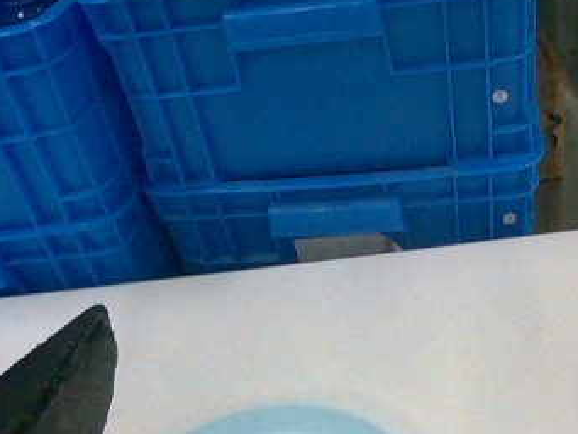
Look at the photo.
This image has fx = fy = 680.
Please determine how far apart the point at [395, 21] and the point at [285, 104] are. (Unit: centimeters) 10.1 centimeters
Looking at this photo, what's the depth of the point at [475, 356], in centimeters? It's 42.2 centimeters away.
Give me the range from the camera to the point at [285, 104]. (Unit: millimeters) Depth: 498 millimeters.
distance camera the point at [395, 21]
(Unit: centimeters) I'd estimate 45.0 centimeters.
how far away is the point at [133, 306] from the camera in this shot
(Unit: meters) Roughly 0.526 meters.
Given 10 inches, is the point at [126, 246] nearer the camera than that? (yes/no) No
